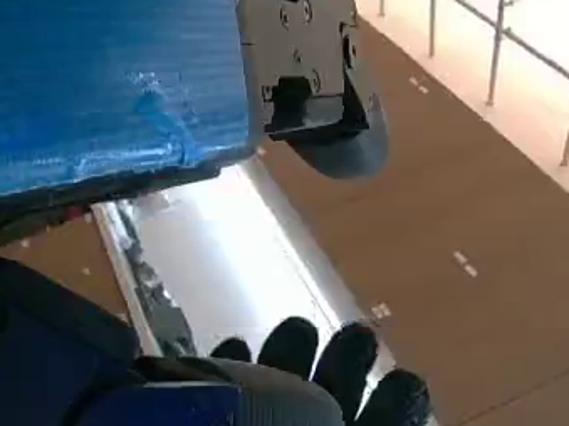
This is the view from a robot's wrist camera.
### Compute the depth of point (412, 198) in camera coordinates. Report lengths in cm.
242.6 cm

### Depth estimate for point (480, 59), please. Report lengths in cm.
331.5 cm

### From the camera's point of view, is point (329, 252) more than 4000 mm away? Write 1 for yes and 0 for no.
0

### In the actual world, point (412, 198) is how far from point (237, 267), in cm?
82.6 cm

